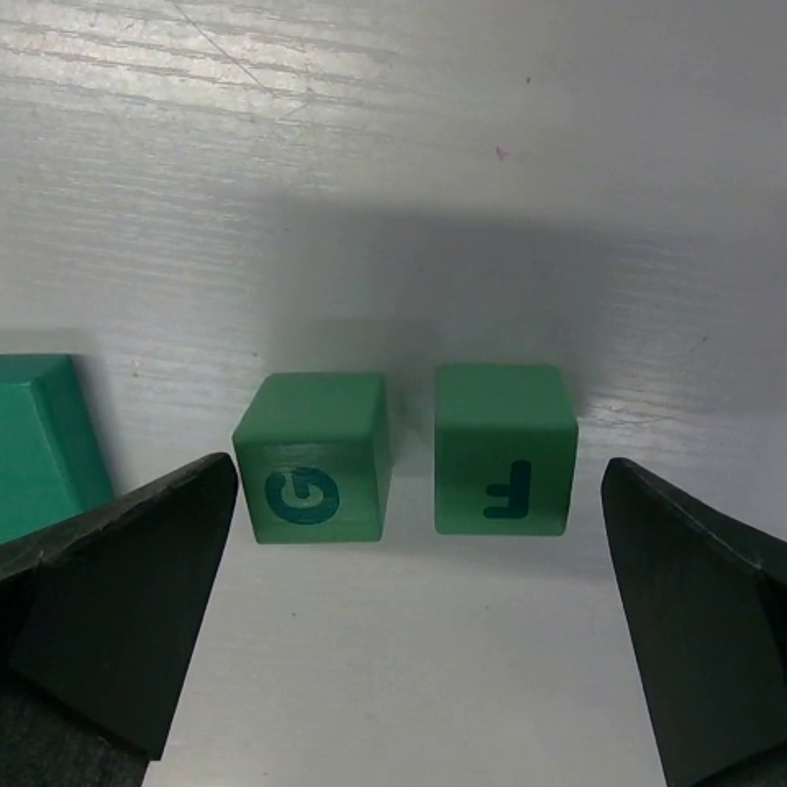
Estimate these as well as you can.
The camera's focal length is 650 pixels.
If the frame were rotated by one half-turn, where would the long green block at pixel 9,413 sit relative to the notched green block at pixel 504,427, right or left? Answer: Right
From the camera's spot, on which side of the long green block at pixel 9,413 should I tell someone to look for the notched green block at pixel 504,427, left or right? Answer: Right
